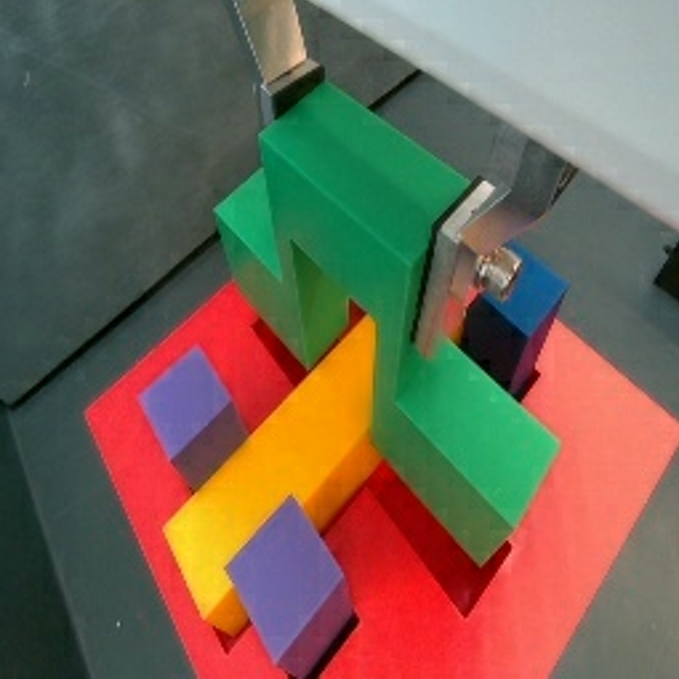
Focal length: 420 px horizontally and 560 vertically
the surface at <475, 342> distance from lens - 204mm.
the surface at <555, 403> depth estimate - 219mm.
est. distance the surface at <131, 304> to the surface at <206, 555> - 231mm.
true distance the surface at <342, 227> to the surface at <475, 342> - 105mm.
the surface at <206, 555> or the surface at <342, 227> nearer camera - The surface at <342, 227>.
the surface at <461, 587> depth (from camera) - 214mm.
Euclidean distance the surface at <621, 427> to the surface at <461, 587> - 101mm.
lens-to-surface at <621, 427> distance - 211mm.
